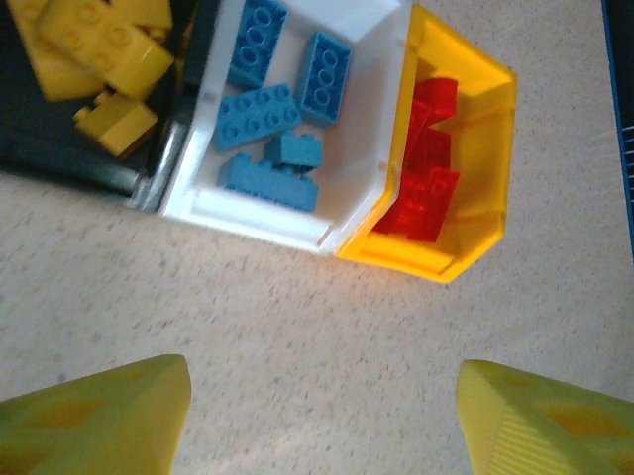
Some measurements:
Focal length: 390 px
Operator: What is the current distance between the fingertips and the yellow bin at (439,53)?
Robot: 11.2 in, roughly.
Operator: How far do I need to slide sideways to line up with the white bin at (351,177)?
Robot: 0.7 in right, approximately.
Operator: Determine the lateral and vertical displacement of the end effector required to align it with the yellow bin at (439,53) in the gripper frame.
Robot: The gripper should go 3.5 in right and 2.5 in up.
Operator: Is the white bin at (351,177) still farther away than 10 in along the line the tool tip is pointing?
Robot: no
